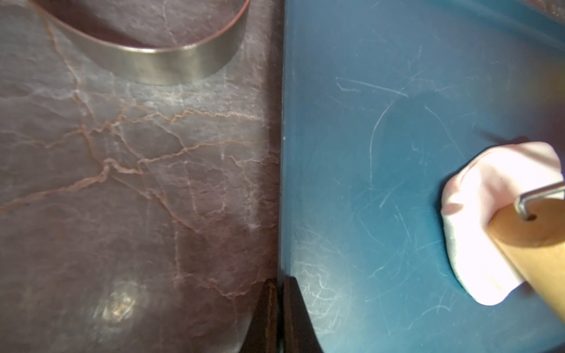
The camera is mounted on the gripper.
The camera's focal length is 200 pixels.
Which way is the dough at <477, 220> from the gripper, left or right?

right

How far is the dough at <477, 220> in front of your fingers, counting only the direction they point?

around 35 millimeters

